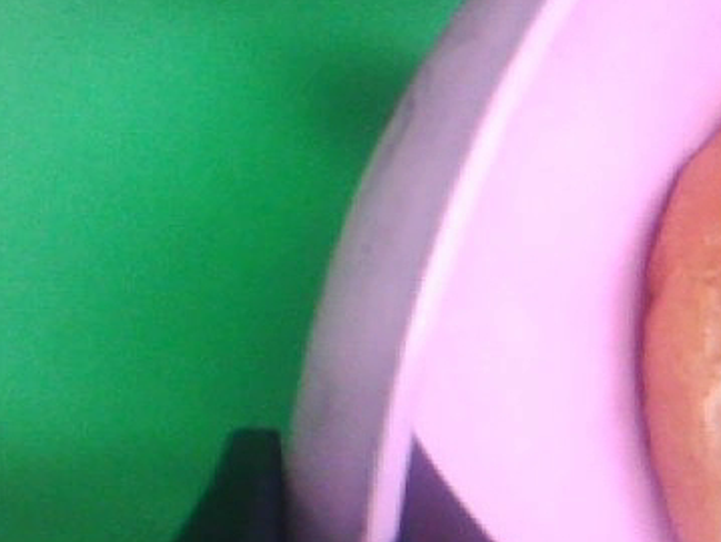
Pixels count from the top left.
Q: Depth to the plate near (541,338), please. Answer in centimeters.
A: 14.7cm
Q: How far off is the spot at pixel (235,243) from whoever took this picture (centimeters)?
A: 23.9cm
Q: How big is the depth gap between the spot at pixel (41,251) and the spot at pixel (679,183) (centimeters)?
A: 4.5cm
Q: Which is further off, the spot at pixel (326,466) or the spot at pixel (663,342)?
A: The spot at pixel (663,342)
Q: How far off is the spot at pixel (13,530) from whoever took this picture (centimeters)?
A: 21.2cm
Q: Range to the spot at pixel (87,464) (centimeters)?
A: 22.1cm
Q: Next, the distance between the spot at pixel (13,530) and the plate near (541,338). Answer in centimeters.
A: 12.8cm
